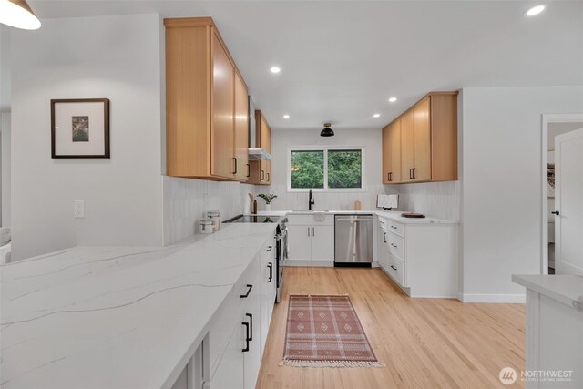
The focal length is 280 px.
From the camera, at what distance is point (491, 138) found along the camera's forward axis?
10.0 feet

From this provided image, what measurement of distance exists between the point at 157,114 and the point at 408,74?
2280 mm

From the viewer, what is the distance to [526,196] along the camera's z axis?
9.93ft

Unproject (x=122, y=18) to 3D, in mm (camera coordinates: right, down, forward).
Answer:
(-1071, -1114, 1756)

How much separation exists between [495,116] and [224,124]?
2.93 m

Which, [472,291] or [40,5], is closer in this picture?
[40,5]

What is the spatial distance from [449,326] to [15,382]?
9.64 ft

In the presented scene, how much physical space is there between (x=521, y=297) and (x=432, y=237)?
1.10 m

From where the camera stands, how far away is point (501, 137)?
10.0ft

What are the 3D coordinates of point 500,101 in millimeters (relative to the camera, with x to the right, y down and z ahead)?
(2302, -1023, 3051)

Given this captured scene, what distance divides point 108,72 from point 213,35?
71cm

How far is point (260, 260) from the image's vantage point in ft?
5.97

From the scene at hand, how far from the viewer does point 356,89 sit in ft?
10.1

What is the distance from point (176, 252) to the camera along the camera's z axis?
62.7 inches

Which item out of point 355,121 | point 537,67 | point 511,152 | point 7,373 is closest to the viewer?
point 7,373

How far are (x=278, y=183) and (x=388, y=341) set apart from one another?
3315 mm

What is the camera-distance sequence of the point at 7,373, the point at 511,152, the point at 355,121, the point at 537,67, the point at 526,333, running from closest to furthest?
the point at 7,373 < the point at 526,333 < the point at 537,67 < the point at 511,152 < the point at 355,121

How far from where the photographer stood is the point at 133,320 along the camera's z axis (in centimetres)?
77

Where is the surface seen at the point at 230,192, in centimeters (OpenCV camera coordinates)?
(-77, -2, 345)

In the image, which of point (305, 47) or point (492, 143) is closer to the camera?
point (305, 47)

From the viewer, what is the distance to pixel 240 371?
126 cm

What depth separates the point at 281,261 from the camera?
3.18 meters

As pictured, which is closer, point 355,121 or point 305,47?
point 305,47
